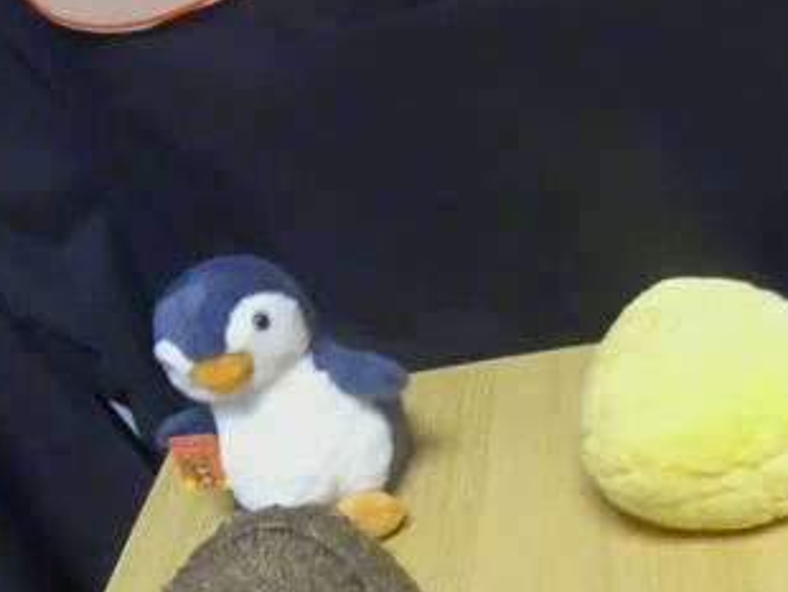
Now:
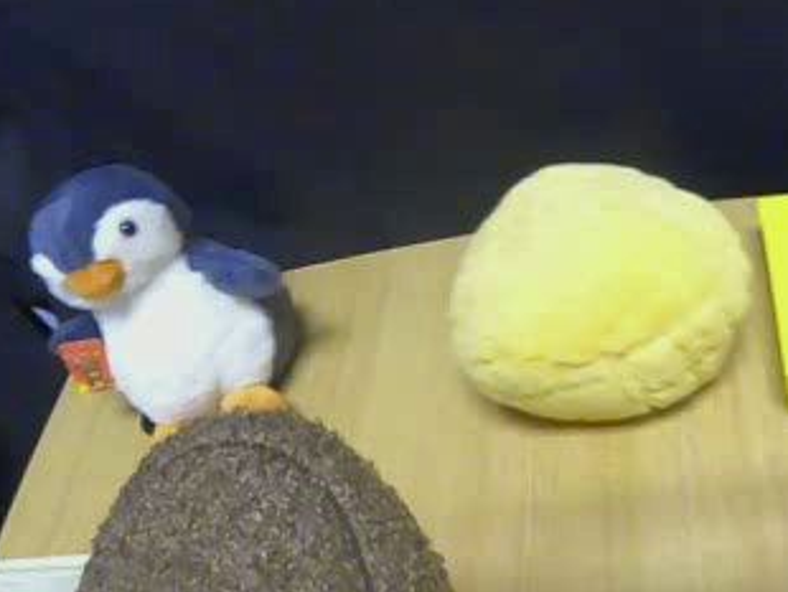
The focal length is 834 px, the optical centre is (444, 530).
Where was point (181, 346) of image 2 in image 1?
[302, 447]
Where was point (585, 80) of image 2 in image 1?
[694, 189]
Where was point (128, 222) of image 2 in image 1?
[261, 315]
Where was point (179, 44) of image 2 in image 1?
[288, 138]
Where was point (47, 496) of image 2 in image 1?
[140, 587]
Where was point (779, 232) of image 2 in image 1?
out of view
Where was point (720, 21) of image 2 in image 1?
out of view
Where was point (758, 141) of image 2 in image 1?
out of view
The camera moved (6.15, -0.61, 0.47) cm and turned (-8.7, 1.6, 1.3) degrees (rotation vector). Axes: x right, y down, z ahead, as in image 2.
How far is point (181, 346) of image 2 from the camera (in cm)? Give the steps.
In image 1: (302, 447)
Lens distortion: too large to triangulate
Depth: about 50.5 cm
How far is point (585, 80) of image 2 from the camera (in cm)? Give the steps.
In image 1: (694, 189)
Lens distortion: too large to triangulate
Depth: about 54.0 cm
